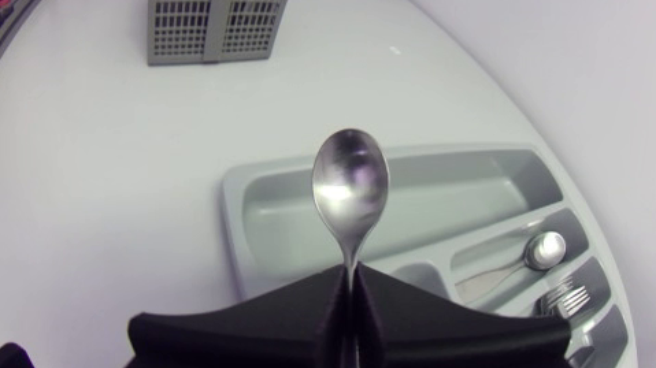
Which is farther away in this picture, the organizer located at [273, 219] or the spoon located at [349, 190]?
organizer
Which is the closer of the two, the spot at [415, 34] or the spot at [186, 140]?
spot at [186, 140]
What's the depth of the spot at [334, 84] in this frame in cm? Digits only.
35.0
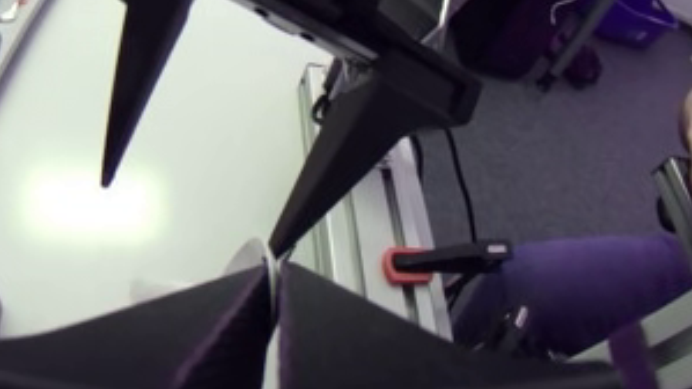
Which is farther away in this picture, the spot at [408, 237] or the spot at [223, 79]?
spot at [223, 79]
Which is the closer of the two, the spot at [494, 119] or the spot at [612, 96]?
spot at [494, 119]
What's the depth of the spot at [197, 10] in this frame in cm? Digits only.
54.7
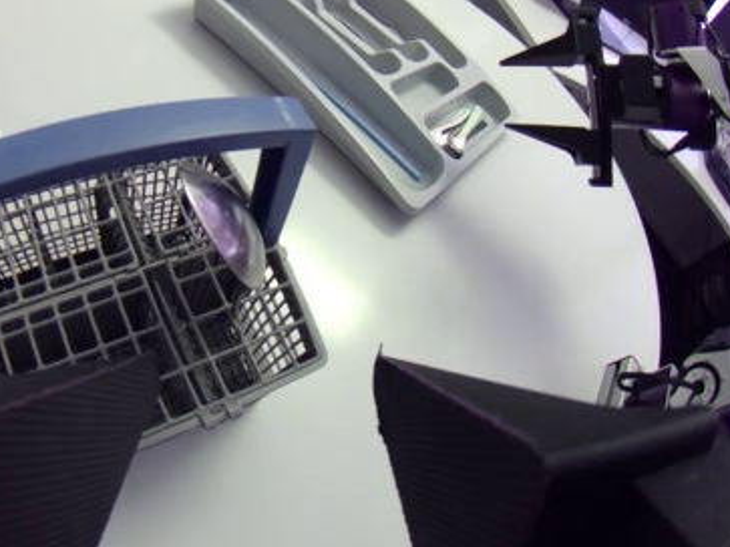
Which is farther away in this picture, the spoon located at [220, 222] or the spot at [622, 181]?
spot at [622, 181]
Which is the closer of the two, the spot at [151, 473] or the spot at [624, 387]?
spot at [151, 473]
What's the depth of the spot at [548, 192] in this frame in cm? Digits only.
57.1
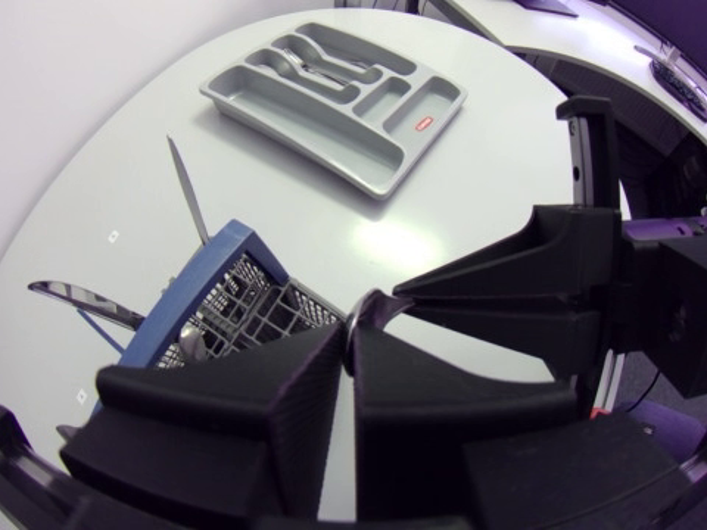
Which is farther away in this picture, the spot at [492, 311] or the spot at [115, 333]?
spot at [115, 333]
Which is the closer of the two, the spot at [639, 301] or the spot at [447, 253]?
spot at [639, 301]
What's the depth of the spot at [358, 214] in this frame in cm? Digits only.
42.0
